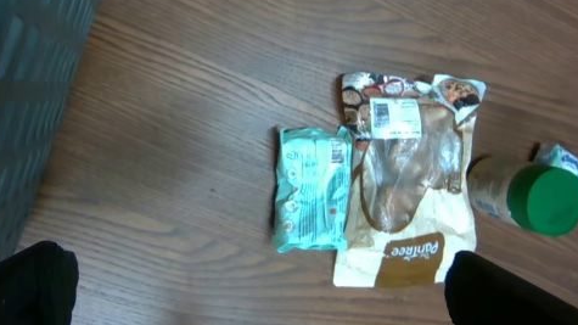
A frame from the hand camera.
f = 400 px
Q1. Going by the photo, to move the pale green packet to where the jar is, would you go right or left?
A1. right

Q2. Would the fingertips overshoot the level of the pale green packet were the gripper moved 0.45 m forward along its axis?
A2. yes

